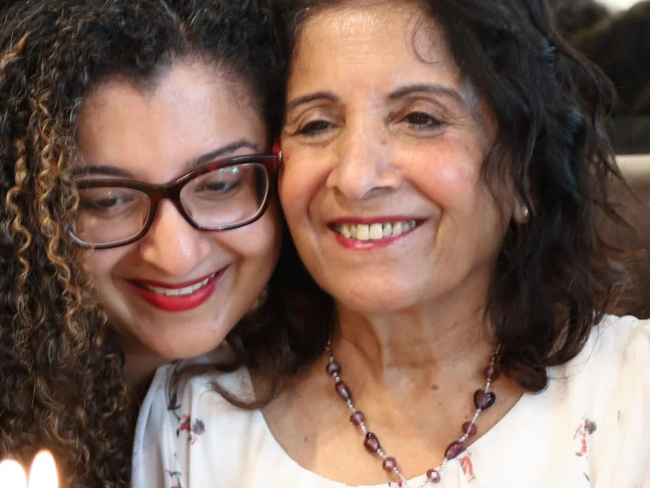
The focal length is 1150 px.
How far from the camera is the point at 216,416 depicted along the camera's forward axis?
160 centimetres

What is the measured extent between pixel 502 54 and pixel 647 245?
0.56 metres

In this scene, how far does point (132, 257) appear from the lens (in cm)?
148

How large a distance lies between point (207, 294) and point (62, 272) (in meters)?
0.22

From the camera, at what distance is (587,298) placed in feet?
5.02

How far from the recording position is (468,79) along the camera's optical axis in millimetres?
1421

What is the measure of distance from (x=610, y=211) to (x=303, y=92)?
48cm

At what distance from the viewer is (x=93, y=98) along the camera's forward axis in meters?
1.42

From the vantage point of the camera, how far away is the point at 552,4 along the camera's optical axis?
2.45 m

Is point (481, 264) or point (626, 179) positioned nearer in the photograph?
point (481, 264)

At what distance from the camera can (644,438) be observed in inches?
55.4

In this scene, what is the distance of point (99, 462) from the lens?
1.46 metres

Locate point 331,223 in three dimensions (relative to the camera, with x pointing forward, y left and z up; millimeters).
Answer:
(1440, -8, 25)

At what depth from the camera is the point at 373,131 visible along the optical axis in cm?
139

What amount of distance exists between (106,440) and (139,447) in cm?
13

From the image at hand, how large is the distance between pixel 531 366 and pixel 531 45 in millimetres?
406

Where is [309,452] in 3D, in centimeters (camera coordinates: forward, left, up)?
(154, 2, -28)

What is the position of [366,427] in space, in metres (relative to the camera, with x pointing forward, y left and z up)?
(1.53, -0.05, -0.24)

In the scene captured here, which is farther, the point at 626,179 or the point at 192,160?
the point at 626,179

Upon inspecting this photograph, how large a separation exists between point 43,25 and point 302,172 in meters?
0.37

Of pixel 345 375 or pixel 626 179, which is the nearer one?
pixel 345 375
